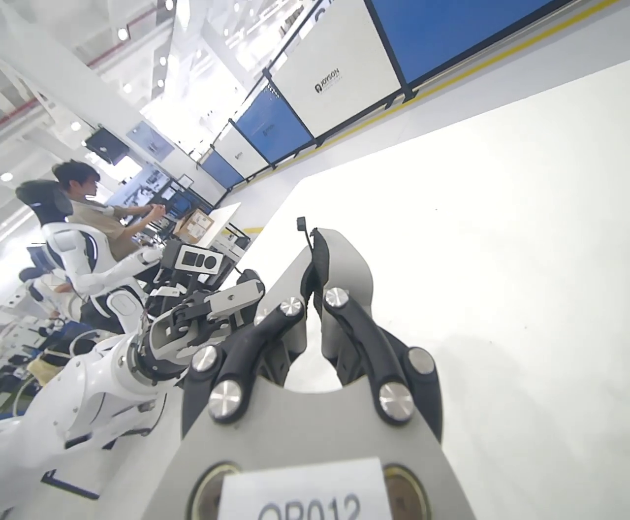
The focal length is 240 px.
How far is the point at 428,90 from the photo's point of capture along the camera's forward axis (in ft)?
6.016

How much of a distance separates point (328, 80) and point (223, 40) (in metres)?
3.439

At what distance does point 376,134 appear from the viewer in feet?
6.642

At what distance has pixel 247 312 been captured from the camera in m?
0.219

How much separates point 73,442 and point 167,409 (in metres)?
2.179

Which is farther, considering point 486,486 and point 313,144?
point 313,144

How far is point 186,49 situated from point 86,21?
1.427 metres

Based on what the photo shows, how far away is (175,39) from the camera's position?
4.033 m

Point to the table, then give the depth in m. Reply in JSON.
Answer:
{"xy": [492, 222], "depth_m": 0.258}

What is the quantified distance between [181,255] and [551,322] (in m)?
0.365

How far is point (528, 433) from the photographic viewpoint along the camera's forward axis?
151 millimetres

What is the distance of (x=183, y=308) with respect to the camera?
20.0 cm

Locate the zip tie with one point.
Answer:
(301, 227)

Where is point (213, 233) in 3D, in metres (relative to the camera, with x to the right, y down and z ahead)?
(-0.741, -0.123, 1.570)

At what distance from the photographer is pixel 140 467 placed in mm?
1615

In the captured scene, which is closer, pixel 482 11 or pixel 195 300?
pixel 195 300

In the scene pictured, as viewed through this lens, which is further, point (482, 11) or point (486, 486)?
point (482, 11)

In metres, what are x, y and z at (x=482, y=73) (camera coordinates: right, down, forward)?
(1.126, -1.219, 1.516)

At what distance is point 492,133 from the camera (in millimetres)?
336
